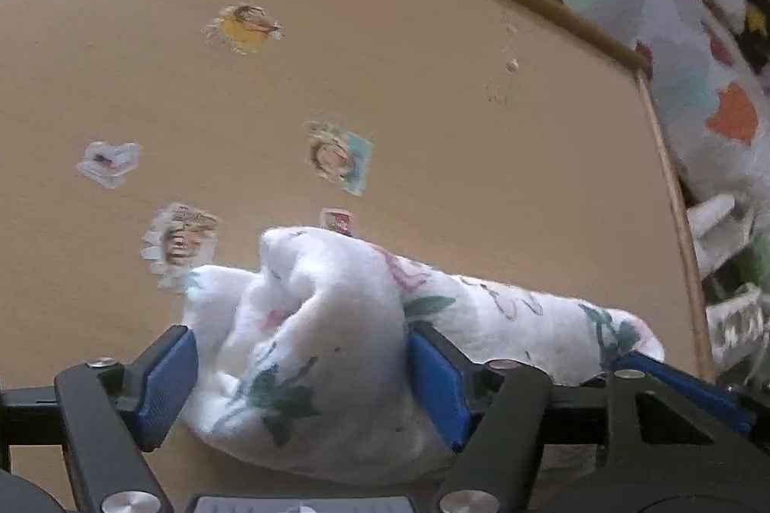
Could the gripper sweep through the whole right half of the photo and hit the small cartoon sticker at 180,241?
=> No
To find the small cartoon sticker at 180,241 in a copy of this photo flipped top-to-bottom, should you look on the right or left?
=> Left
